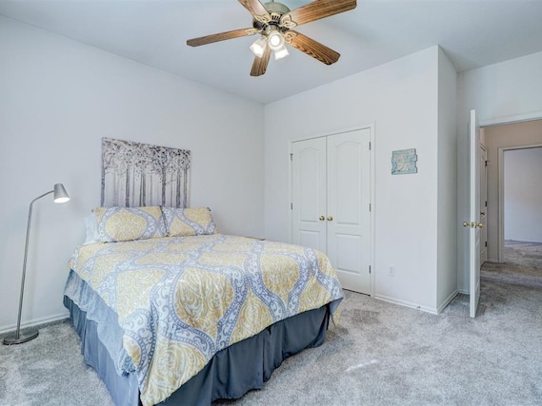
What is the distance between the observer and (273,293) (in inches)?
73.4

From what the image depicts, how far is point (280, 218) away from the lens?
4397 mm

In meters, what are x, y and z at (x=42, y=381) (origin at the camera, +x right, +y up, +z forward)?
(-1.41, -1.11, 1.79)

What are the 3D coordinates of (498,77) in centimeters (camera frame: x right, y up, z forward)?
(257, 142, 320)

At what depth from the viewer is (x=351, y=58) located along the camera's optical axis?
10.1ft

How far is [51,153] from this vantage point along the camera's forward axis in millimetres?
2650

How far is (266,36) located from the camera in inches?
84.1

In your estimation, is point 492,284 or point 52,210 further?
point 492,284

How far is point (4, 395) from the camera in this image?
167 cm

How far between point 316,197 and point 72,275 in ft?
9.29

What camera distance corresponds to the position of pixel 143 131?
128 inches

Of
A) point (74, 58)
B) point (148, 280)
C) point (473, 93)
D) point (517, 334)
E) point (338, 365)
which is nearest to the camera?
point (148, 280)

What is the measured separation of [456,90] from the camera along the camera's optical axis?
11.3 feet

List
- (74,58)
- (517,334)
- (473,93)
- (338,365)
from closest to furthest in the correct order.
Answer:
1. (338,365)
2. (517,334)
3. (74,58)
4. (473,93)

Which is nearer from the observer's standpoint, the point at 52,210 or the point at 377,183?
the point at 52,210

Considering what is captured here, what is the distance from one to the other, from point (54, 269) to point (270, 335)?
217cm

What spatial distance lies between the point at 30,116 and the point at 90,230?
3.65ft

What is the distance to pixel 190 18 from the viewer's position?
7.98 ft

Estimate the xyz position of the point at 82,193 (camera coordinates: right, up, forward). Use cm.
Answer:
(-184, 9, 282)

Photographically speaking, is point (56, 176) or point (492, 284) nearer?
point (56, 176)

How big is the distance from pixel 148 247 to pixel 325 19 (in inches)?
94.4

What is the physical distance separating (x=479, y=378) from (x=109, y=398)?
88.1 inches

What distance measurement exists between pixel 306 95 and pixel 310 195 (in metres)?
1.40
